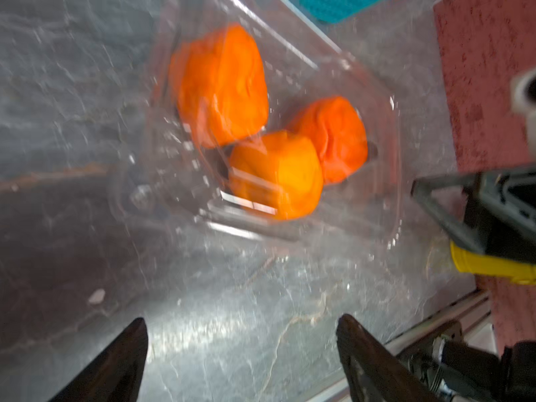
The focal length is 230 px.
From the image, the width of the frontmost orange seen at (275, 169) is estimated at 7 centimeters.
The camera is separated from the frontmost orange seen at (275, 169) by 16 centimeters.
